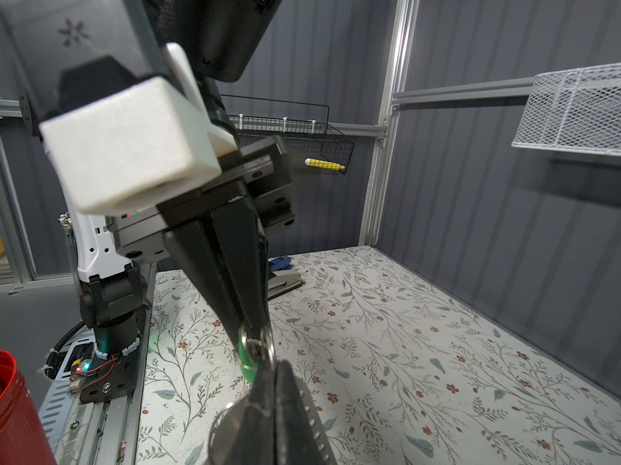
Looking at this photo, what's the depth of the point at 580,448?
Roughly 410 millimetres from the viewpoint.

how far away is the point at 486,73 from the camera in this shot
Approximately 651 millimetres.

What's the distance from my viewpoint to the point at 378,395?
430 millimetres from the camera.

How far does the point at 375,269 lie from the point of view of this shot?
About 818 millimetres from the camera.

Need depth of the point at 245,346 from the camera.
Roughly 121 millimetres from the viewpoint.

please estimate depth for the point at 484,435
The depth is 403 millimetres.

Need depth of the point at 568,211 from the camera.
About 558 millimetres from the camera.

